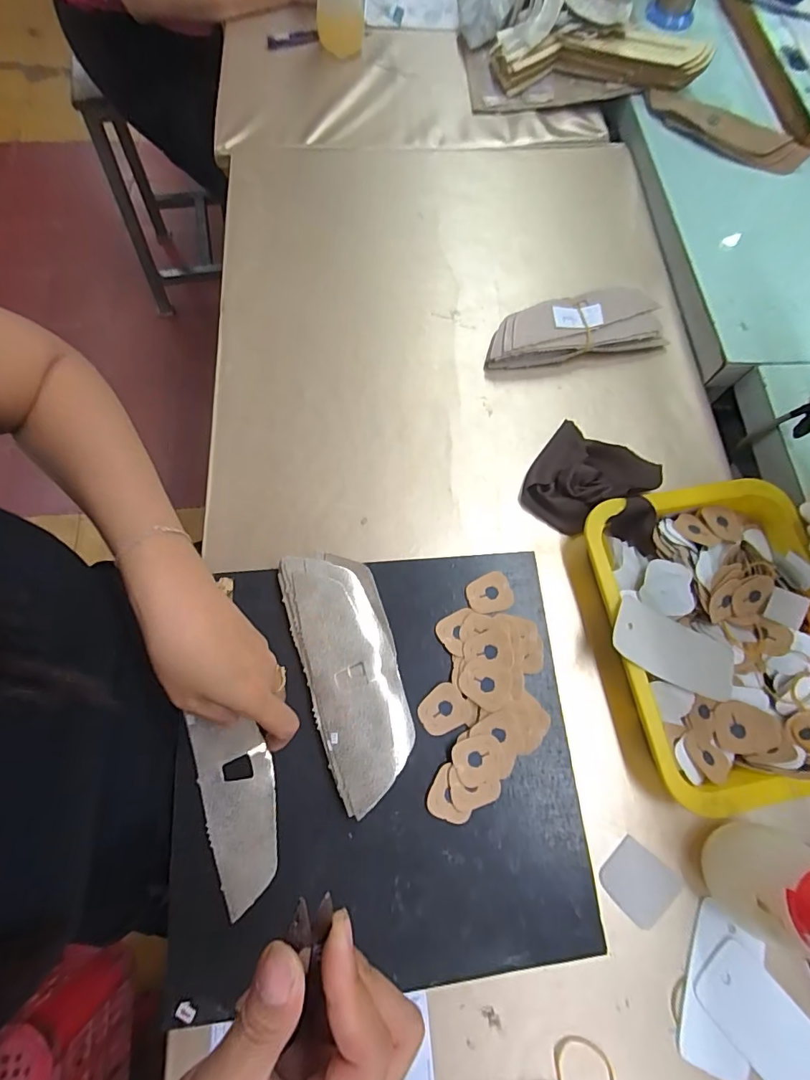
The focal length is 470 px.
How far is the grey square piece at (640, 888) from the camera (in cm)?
36.6
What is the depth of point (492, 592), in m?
0.407
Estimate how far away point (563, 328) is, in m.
0.495
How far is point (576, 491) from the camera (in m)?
0.429
